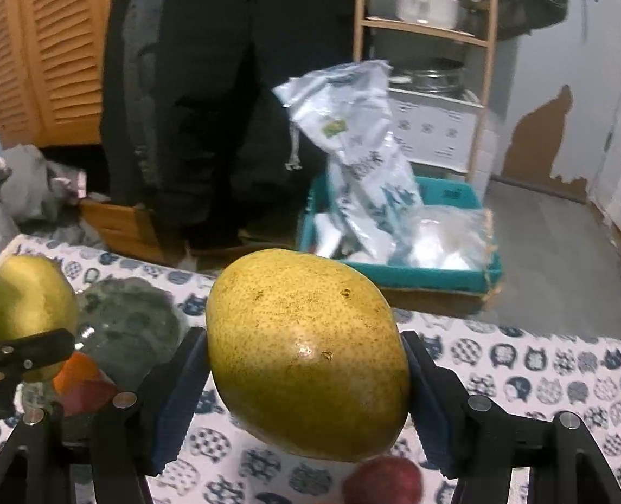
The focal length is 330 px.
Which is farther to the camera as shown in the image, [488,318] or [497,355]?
[488,318]

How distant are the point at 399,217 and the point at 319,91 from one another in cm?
25.3

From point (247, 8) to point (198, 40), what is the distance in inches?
4.03

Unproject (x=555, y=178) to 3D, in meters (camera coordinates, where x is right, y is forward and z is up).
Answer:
(1.282, 1.380, 0.384)

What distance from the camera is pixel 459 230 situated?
1.743 ft

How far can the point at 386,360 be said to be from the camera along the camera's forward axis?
0.298ft

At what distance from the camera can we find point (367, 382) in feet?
0.28

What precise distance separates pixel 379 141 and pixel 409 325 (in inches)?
14.49

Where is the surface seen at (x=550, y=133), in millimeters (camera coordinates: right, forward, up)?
(1172, 1250, 573)

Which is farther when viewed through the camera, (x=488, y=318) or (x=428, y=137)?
(x=488, y=318)

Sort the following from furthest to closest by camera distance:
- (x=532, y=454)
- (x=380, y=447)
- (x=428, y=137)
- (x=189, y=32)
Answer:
1. (x=428, y=137)
2. (x=189, y=32)
3. (x=380, y=447)
4. (x=532, y=454)

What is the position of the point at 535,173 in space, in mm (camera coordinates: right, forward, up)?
(1156, 1407, 402)

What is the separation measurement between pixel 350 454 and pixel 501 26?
2.825 ft

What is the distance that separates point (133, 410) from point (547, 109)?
1.76 metres

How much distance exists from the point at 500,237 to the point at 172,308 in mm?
1199

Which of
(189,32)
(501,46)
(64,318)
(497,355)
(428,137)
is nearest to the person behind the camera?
(64,318)

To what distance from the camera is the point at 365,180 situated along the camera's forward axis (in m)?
0.54

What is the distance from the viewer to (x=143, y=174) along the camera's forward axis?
0.65 meters

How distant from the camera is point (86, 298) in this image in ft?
1.41

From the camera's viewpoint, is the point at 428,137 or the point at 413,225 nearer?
the point at 413,225

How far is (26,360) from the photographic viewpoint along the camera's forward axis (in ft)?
0.38

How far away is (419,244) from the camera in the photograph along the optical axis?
552mm

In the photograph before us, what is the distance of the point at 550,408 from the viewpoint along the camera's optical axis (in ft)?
1.01
